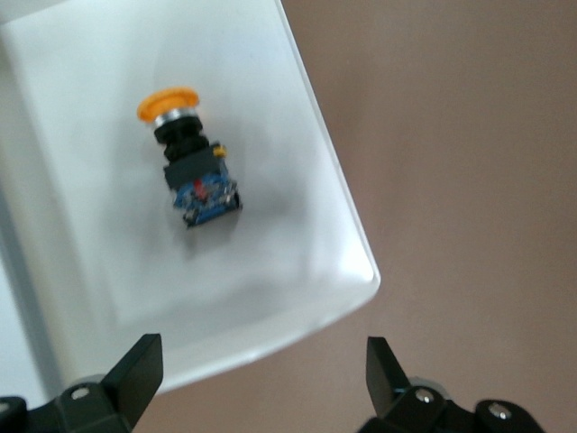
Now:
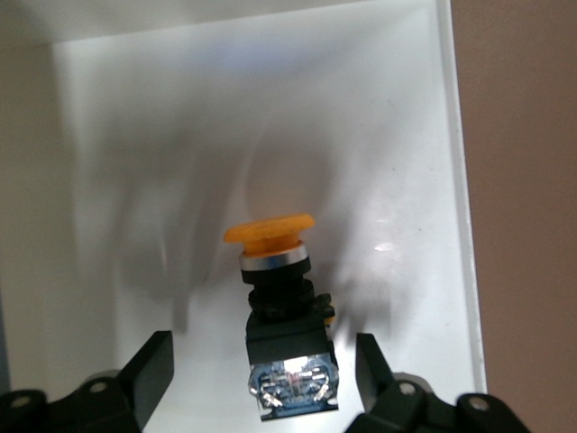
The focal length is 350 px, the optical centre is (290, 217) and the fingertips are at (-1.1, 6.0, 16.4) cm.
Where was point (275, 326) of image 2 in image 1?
[181, 160]
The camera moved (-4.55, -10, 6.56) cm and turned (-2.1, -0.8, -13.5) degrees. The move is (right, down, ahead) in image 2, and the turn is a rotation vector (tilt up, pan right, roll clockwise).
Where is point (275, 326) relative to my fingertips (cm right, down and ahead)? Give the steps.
Match in image 1: (181, 160)
Lens distortion: small
Without the rotation = (181, 160) rotated by (2.1, 0.8, 13.5) degrees = (203, 124)
Shift in y = 124 - 326 = -202 px
Pixels from centre = 124 - 217 = -93 px
Depth = (focal length * move down - pixels from centre * move ahead) / shift = (350 * (-10) - (-93) * 6.56) / (-202) = (-3500 - (-610.08)) / (-202) = -2889.92 / (-202) = 14.3 cm
Right of the camera = (x - centre x) * depth / focal length = (275 - 290) * 14.3 / 350 = -0.6 cm
Down from the camera = (y - centre y) * depth / focal length = (326 - 217) * 14.3 / 350 = 4.5 cm
Offset = (right, down, depth) - fingertips = (-0.6, 4.5, 14.3) - (-1.1, 6.0, 16.4) = (0.5, -1.5, -2.1) cm
Would closing now pinch that exact spot? maybe
